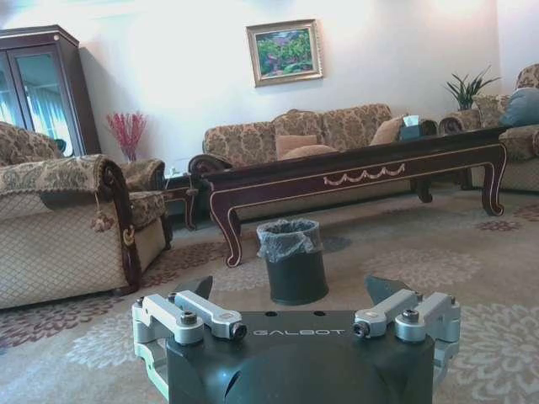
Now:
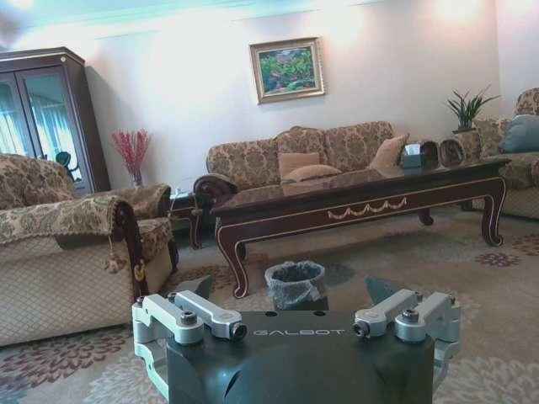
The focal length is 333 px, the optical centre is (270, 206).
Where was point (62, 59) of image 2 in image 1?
[55, 37]
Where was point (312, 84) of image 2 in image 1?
[310, 67]
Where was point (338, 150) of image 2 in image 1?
[335, 132]
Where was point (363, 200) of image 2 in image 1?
[360, 166]
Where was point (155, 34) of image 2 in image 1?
[150, 15]
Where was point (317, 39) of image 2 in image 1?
[314, 21]
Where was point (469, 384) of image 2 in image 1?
[470, 326]
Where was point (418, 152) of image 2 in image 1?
[416, 123]
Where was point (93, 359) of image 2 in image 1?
[78, 321]
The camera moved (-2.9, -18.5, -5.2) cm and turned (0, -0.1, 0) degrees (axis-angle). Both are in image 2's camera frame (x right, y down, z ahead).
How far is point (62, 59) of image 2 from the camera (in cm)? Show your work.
In image 1: (55, 37)
Lens distortion: small
With the camera's turn undone = (55, 37) rotated by (0, 0.1, 0) degrees = (56, 37)
Shift in y = 37 - 59 = -22 px
Pixels from centre = 37 - 206 = -169 px
Depth = (focal length * move down - pixels from centre * move ahead) / shift = (333 * (-18.5) - (-169) * (-5.2)) / (-22) = (-6160.5 - 878.8) / (-22) = -7039.3 / (-22) = 320.0 cm
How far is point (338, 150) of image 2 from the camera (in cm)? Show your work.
In image 1: (335, 132)
Lens distortion: small
With the camera's turn undone = (335, 132) rotated by (0, 0.1, 0) degrees = (336, 132)
Shift in y = 132 - 150 = -18 px
Pixels from centre = 132 - 206 = -74 px
Depth = (focal length * move down - pixels from centre * move ahead) / shift = (333 * (-18.5) - (-74) * (-5.2)) / (-18) = (-6160.5 - 384.8) / (-18) = -6545.3 / (-18) = 363.6 cm
